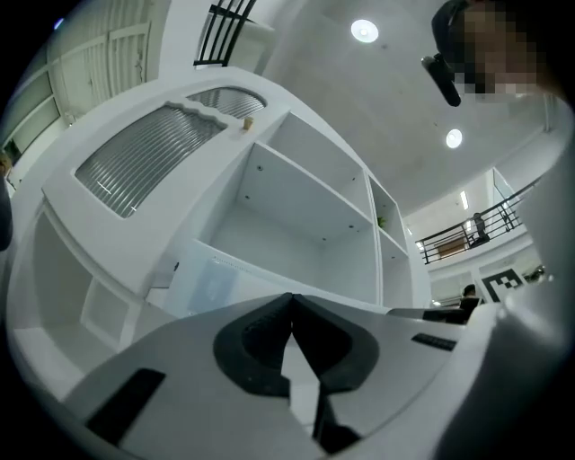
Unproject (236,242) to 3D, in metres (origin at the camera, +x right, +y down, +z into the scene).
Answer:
(-0.157, 0.042, 0.400)

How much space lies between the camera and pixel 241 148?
0.217 meters

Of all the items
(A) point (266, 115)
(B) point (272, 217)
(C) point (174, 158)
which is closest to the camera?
(C) point (174, 158)

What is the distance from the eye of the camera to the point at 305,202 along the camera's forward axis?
377 mm

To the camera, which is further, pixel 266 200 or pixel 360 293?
pixel 266 200

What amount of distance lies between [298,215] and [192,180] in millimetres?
320

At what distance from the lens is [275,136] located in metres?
0.486

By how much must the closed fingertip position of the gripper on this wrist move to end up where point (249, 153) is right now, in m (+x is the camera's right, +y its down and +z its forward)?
(-0.093, -0.219, 0.159)

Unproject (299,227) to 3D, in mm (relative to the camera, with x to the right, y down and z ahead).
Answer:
(42, -3, 485)

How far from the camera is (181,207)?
0.446 feet

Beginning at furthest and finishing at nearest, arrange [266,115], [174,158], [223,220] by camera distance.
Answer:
1. [223,220]
2. [266,115]
3. [174,158]

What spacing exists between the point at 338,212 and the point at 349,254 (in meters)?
0.144

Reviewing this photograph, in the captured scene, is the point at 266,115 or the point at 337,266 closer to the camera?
the point at 266,115

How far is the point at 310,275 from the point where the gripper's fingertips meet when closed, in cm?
39.5

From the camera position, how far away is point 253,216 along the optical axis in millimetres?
461

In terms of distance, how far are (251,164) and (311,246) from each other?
368 mm

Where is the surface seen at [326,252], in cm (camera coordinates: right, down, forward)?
(15.1, 9.6, 51.7)

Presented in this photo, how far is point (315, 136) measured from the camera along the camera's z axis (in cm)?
47.7

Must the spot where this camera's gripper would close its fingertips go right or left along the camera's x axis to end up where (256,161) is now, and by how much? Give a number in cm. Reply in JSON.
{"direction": "left", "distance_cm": 8.3}

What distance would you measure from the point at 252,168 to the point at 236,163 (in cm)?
9.3

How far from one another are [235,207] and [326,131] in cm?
141.8

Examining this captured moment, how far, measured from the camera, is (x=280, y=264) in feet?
1.448

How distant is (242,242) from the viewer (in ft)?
1.338

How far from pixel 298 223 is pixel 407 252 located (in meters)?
0.488

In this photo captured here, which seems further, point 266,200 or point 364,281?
point 266,200

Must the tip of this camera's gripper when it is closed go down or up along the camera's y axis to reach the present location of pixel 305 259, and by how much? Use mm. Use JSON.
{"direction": "down", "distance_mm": 62}

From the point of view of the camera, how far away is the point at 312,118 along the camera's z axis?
126.3 centimetres
